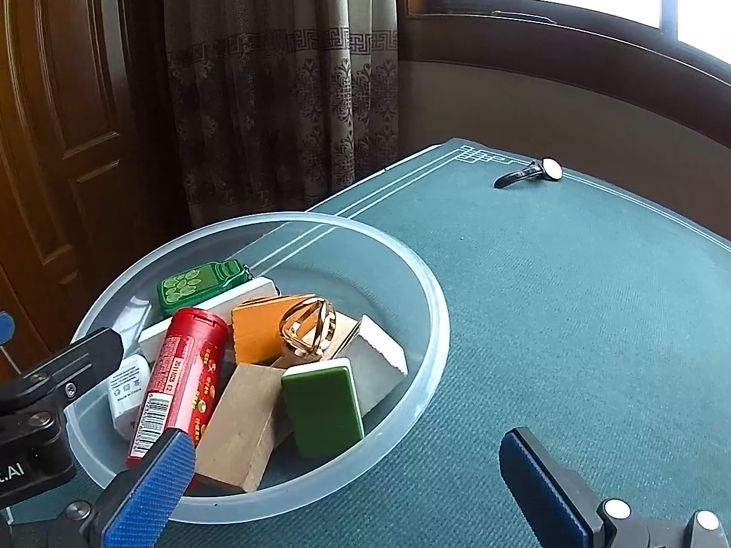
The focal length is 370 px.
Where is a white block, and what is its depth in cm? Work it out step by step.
Pixel: (378, 365)
Edge pixels: (344, 343), (391, 390)
Apparent size = sqrt((391 - 344)^2 + (390 - 343)^2) = 66 px
Physical size ≈ 3.1 cm
Depth = focal length * physical size / apparent size = 370 * 3.1 / 66 = 17.4 cm
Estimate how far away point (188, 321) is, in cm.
18.4
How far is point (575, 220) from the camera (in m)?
0.326
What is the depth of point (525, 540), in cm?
12.8
